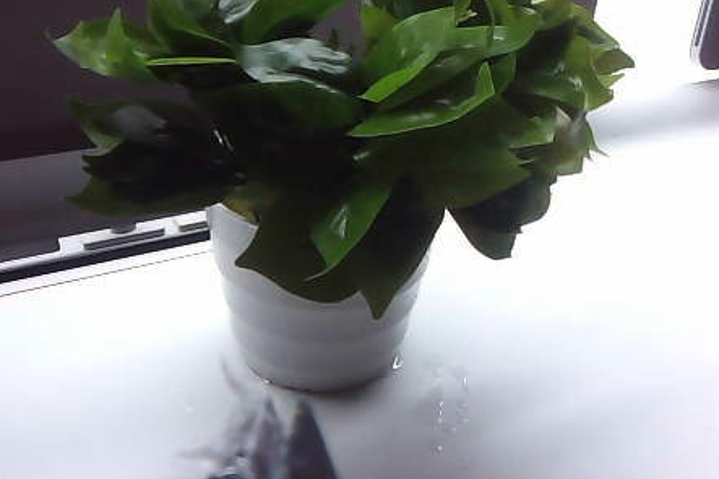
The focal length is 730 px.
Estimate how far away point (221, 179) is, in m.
0.326
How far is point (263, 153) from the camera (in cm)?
32.6
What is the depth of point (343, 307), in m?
0.433
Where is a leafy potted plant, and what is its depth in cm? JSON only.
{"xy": [333, 148], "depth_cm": 32.2}
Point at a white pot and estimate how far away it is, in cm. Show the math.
Location: (312, 346)
Edges: (224, 288), (403, 336)
Size in pixels = √((403 − 224)² + (336 − 288)²) = 185 px
Physical size ≈ 12.0 cm
Depth = focal length × physical size / size in pixels = 730 × 12.0 / 185 = 47.4 cm
